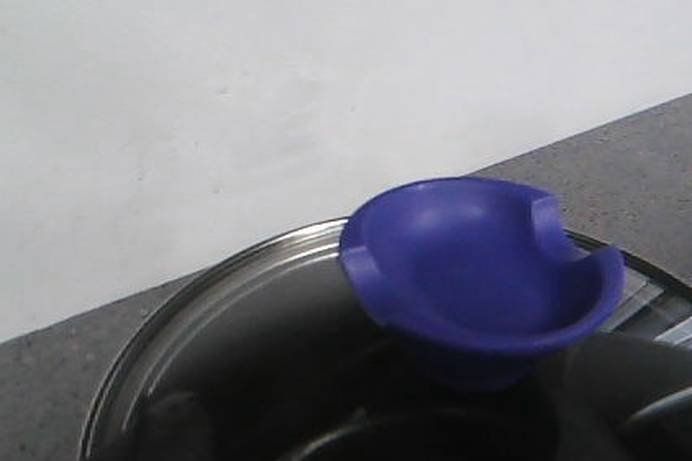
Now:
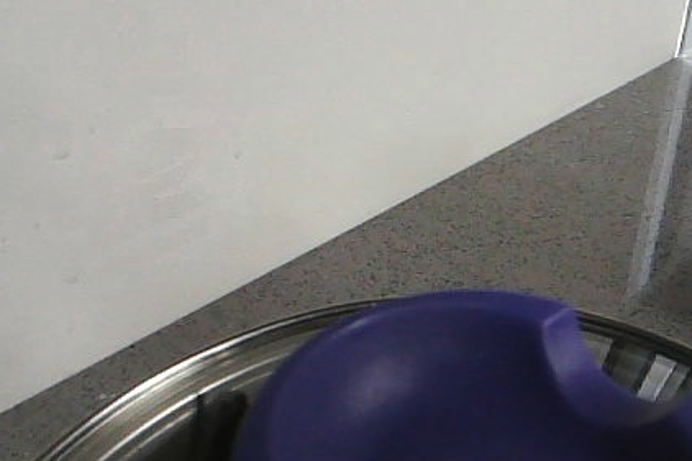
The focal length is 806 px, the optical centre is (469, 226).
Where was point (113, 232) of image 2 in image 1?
[251, 157]
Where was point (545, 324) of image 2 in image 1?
[534, 202]
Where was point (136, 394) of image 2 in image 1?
[274, 239]
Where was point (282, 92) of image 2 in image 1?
[394, 60]
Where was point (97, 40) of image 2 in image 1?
[258, 3]
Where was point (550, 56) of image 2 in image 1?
[633, 54]
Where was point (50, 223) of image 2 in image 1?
[206, 143]
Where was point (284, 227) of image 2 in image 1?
[383, 174]
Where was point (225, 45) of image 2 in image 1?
[353, 16]
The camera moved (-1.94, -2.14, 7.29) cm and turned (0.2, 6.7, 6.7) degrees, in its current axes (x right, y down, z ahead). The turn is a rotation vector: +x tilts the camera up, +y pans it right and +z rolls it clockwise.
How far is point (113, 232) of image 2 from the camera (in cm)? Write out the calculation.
Same point in image 1: (251, 157)
Lens distortion: small
With the camera's turn undone = (251, 157) rotated by (-0.2, -6.7, -6.7) degrees = (140, 190)
Disparity in y = 190 - 232 = -42 px
Pixels from centre = 190 - 226 = -36 px
Depth = (focal length · move down - pixels from centre · move ahead) / disparity = (806 · (-2.14) - (-36) · 7.29) / (-42) = (-1724.84 - (-262.44)) / (-42) = -1462.4 / (-42) = 34.8 cm
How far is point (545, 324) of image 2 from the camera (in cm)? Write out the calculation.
Same point in image 1: (534, 202)
Lens distortion: small
With the camera's turn undone = (534, 202) rotated by (-0.2, -6.7, -6.7) degrees = (437, 203)
Disparity in y = 203 - 324 = -121 px
Pixels from centre = 203 - 226 = -23 px
Depth = (focal length · move down - pixels from centre · move ahead) / disparity = (806 · (-2.14) - (-23) · 7.29) / (-121) = (-1724.84 - (-167.67)) / (-121) = -1557.17 / (-121) = 12.9 cm
